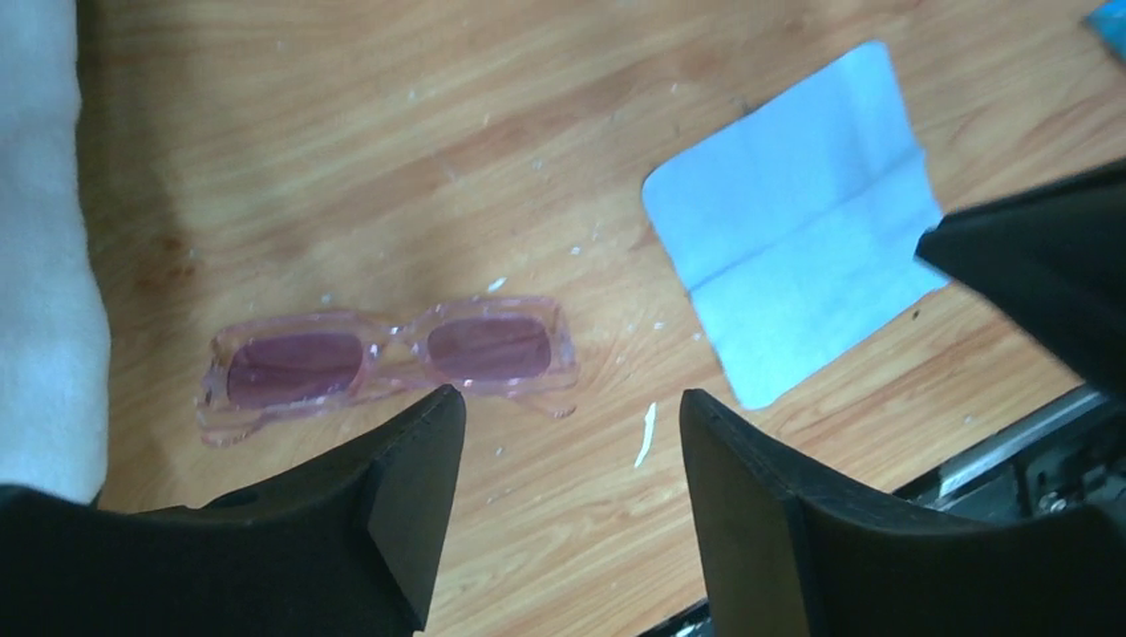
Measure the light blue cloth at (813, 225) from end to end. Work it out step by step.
Actual size: about 14.0 cm
Endpoints: (692, 298), (924, 159)
Size in the image = sqrt((924 - 692)^2 + (298 - 159)^2) = 270 px
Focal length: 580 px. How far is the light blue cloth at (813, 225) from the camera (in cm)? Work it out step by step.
Depth = focal length * actual size / size in the image = 580 * 14.0 / 270 = 30.1 cm
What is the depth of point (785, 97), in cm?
26.2
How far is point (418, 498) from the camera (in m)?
0.109
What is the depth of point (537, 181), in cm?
24.5
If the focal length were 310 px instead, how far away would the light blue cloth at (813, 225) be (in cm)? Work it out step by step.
Depth = focal length * actual size / size in the image = 310 * 14.0 / 270 = 16.1 cm
